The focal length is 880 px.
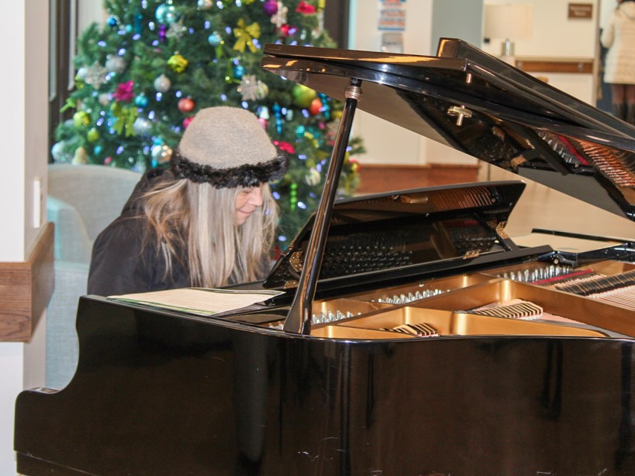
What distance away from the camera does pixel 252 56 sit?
13.9 feet

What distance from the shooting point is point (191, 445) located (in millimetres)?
1603

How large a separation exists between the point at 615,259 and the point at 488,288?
0.64 metres

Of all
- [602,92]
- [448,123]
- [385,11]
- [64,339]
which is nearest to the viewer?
[448,123]

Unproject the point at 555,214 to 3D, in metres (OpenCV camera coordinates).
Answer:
(2.03, -0.20, 7.50)

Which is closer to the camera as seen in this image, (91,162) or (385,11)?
(91,162)

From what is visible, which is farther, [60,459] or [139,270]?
[139,270]

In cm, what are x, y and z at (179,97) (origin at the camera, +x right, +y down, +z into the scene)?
(-67, -69, 430)

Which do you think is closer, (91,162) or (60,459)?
(60,459)

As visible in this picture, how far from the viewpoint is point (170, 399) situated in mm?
1616

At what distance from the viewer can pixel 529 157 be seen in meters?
2.09

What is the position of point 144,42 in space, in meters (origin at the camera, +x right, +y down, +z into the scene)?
(-0.86, -0.97, 4.37)

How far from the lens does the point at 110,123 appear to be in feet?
14.7

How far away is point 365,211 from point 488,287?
0.39 meters

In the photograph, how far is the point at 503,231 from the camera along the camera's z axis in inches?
104

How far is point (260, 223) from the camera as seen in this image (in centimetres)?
250

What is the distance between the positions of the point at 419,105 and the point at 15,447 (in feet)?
3.62

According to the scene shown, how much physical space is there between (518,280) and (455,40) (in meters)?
1.02

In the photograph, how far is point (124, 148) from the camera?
458 cm

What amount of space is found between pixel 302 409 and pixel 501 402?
36cm

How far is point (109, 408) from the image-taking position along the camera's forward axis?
5.53ft

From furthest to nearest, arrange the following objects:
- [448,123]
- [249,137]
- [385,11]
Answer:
1. [385,11]
2. [249,137]
3. [448,123]

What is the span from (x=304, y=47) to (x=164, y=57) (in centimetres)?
288
